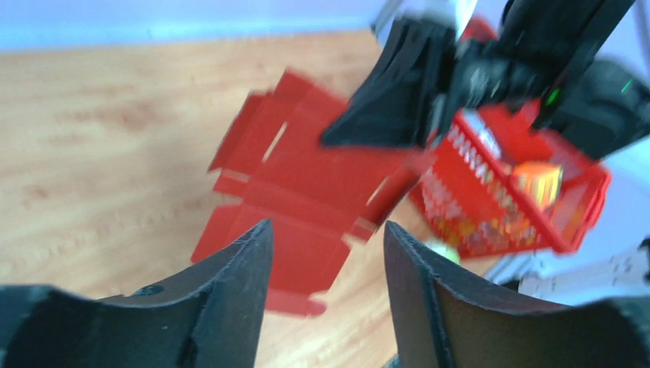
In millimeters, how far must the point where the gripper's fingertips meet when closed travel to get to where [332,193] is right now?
171

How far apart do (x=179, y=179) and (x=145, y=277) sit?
0.157 meters

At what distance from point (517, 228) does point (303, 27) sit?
650 millimetres

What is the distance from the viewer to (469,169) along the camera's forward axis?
1.862ft

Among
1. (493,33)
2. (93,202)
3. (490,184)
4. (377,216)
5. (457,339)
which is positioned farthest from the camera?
(493,33)

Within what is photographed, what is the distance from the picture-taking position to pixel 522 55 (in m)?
0.266

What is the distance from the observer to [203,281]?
0.079 metres

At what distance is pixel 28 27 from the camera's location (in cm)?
51.4

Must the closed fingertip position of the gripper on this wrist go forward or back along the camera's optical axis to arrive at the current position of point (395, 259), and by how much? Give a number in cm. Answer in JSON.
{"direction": "back", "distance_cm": 3.0}

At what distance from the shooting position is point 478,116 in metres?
0.793

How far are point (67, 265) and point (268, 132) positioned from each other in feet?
1.165

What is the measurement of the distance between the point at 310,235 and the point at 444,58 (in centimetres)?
19.9

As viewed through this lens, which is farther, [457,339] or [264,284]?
[264,284]

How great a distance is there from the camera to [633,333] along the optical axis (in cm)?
3.1

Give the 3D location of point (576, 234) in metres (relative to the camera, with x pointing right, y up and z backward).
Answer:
(0.404, -0.077, -0.540)

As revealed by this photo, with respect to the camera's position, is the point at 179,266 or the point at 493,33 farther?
the point at 493,33

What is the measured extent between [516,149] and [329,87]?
1.510ft

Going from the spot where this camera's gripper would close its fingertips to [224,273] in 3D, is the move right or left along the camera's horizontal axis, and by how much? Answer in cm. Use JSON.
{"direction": "left", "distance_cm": 2.6}

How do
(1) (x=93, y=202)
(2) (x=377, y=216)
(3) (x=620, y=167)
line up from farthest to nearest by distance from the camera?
1. (3) (x=620, y=167)
2. (1) (x=93, y=202)
3. (2) (x=377, y=216)

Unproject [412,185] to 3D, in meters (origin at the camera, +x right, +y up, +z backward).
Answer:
(0.083, 0.001, -0.336)

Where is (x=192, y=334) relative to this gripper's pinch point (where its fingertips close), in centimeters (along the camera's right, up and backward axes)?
(-2.4, -1.0, 8.9)

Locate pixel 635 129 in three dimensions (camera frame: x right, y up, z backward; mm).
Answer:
(237, 45, -256)

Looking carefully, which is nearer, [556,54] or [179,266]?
[556,54]

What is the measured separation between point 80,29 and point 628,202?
1071 millimetres

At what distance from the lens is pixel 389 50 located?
0.879 feet

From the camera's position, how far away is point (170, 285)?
0.077m

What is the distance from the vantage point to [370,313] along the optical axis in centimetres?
57.9
